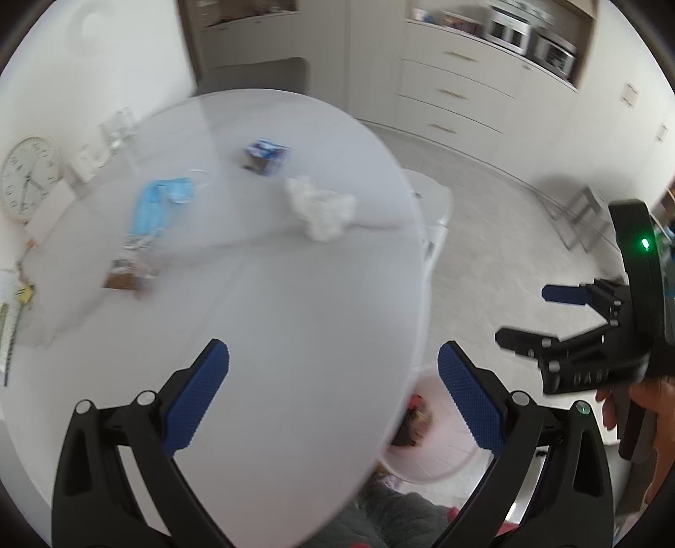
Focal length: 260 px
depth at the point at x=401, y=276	31.4 centimeters.
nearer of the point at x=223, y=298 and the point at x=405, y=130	The point at x=223, y=298.
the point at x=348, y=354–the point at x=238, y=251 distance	19.5 centimeters.
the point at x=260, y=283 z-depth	31.1 centimeters.
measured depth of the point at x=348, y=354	26.8 centimeters.
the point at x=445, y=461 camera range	41.7 centimeters.
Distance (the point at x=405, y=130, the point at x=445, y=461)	204.1 centimeters.
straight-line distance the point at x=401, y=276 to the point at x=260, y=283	17.4 centimeters.
